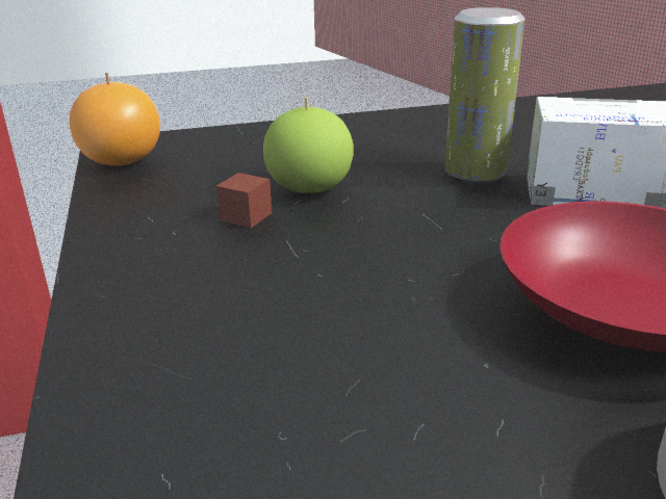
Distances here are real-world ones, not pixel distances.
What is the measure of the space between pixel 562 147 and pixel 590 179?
1.34 inches

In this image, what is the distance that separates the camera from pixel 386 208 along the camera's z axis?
0.527 m

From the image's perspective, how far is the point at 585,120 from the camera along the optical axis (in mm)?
493

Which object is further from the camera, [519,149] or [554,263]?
[519,149]

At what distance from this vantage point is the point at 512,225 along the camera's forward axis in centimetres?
42.3

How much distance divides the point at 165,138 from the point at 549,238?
0.405 metres

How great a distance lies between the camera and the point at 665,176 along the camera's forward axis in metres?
0.497

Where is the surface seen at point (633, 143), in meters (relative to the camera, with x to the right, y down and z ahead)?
(0.218, -0.077, 0.490)

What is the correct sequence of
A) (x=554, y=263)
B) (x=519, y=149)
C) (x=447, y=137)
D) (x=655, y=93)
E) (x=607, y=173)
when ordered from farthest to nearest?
(x=655, y=93)
(x=519, y=149)
(x=447, y=137)
(x=607, y=173)
(x=554, y=263)

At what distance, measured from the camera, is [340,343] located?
1.228ft

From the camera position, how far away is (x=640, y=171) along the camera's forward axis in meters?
0.499

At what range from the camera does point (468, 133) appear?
54.4 cm

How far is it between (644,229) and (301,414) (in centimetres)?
26.5

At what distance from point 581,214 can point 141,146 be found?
36.9 centimetres

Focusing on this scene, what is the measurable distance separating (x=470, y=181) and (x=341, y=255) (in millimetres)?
160

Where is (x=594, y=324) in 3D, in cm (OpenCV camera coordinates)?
(12.9, 3.7, 33.4)

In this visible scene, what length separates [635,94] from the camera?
79.2 centimetres

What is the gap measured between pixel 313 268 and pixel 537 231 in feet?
0.484

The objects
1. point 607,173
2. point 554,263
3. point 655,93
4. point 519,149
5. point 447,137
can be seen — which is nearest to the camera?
point 554,263

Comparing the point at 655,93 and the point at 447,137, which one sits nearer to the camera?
the point at 447,137

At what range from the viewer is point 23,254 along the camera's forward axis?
4.569 feet

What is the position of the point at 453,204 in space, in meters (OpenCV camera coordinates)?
(0.095, -0.036, 0.532)

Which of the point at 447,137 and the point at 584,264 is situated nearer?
the point at 584,264
